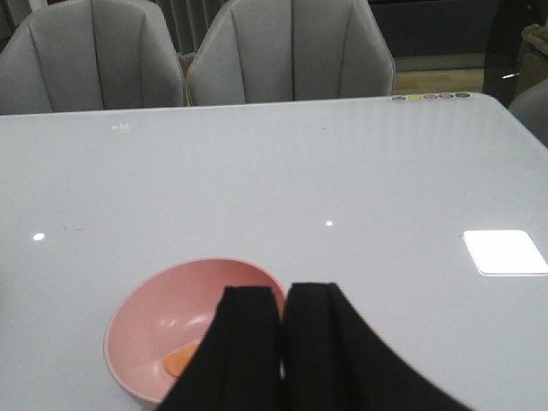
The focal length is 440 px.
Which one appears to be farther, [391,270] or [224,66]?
[224,66]

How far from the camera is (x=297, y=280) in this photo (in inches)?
17.07

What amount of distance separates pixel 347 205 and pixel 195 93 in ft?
2.068

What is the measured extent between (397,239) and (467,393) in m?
0.180

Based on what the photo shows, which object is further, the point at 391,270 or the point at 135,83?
the point at 135,83

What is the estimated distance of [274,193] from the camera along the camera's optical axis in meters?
0.571

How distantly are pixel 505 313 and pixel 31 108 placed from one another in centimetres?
113.8

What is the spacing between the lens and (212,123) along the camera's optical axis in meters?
0.782

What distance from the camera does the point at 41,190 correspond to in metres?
0.624

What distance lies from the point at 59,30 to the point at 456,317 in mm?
1134

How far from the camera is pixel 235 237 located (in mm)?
497

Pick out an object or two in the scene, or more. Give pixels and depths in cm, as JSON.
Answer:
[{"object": "ham", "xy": [177, 361], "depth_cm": 34.7}, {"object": "pink bowl", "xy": [167, 329], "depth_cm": 36.7}]

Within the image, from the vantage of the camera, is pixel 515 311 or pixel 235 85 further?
pixel 235 85

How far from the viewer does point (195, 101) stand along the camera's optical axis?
104.6cm

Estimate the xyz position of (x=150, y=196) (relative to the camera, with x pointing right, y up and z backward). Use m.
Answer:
(-0.165, 0.013, -0.587)

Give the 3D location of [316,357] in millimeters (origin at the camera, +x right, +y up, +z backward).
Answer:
(9, -31, -92)

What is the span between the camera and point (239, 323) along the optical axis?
102mm

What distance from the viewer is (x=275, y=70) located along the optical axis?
110.1cm
